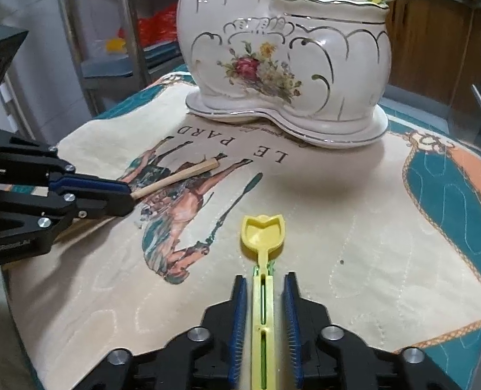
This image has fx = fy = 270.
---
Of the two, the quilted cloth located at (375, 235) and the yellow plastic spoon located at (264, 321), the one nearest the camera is the yellow plastic spoon.
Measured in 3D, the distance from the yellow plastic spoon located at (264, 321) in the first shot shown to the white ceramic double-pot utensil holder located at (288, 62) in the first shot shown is 5.8 inches.
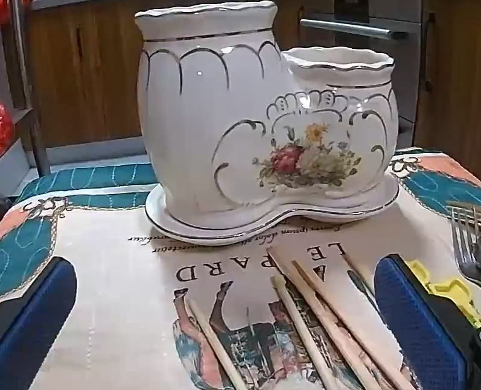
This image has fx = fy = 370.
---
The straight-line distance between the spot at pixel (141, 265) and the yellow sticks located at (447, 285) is 7.5 inches.
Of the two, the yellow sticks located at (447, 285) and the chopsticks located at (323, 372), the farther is the yellow sticks.
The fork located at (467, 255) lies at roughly 8.5 inches from the camera.
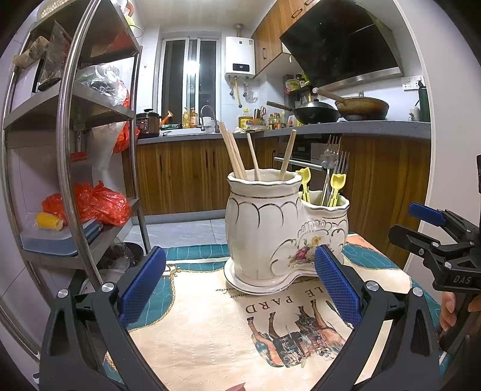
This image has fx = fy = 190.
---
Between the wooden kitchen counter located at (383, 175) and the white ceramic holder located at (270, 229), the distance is 20.0 inches.
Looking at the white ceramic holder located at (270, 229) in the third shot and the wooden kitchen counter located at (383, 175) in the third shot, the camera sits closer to the white ceramic holder.
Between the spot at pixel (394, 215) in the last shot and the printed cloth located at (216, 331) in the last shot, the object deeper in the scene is the spot at pixel (394, 215) in the last shot.
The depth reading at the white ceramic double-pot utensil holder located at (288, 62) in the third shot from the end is 6.0 inches.
